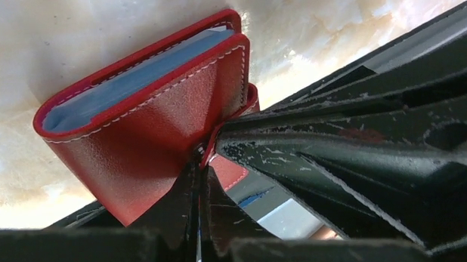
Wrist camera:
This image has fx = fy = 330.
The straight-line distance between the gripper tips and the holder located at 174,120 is four centimetres.
